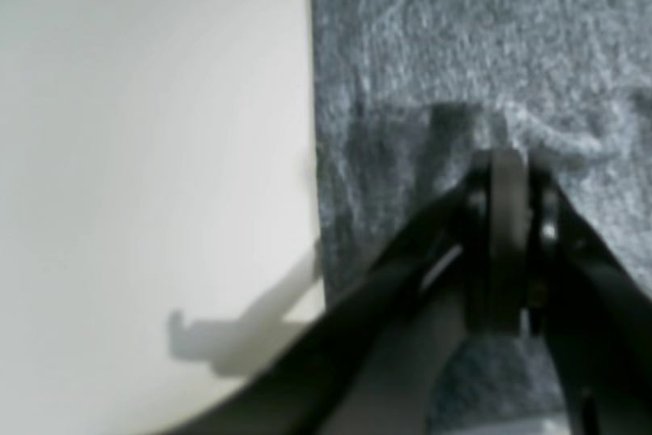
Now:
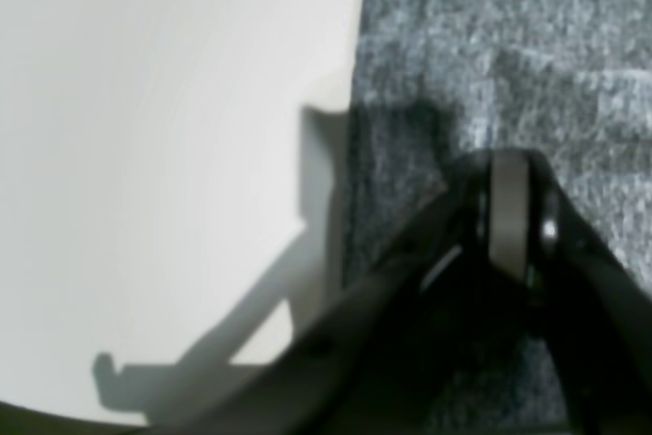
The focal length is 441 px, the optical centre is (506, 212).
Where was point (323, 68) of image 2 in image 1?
out of view
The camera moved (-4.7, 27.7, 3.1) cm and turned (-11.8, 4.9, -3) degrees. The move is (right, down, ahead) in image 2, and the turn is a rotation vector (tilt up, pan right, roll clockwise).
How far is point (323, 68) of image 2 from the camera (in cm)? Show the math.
Same point in image 1: out of view, so can't triangulate
Depth by eye ≈ 12.9 cm
